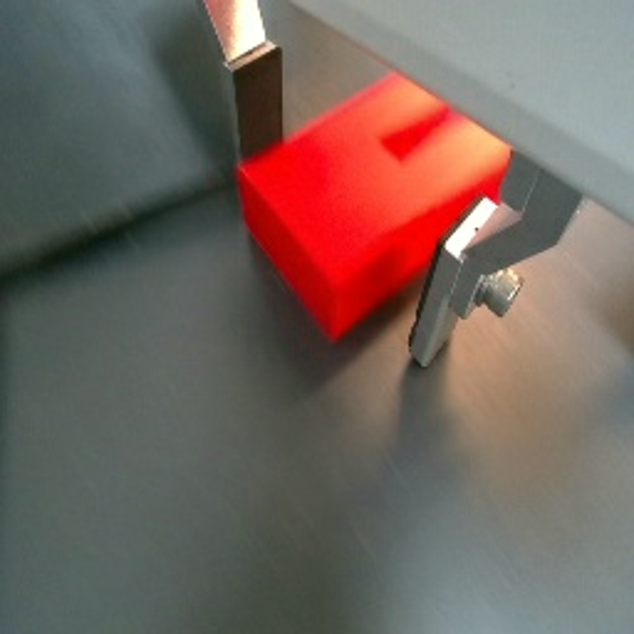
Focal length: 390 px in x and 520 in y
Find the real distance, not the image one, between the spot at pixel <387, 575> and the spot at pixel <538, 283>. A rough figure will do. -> 10 cm
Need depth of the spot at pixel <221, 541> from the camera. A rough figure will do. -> 10 cm
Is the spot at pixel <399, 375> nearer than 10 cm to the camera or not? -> no
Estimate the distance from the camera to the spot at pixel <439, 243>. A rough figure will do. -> 10 cm
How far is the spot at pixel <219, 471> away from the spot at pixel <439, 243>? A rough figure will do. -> 8 cm
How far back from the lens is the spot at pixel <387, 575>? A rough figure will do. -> 10 cm
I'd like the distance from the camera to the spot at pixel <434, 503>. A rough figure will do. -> 11 cm
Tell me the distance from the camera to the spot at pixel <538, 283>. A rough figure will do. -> 15 cm
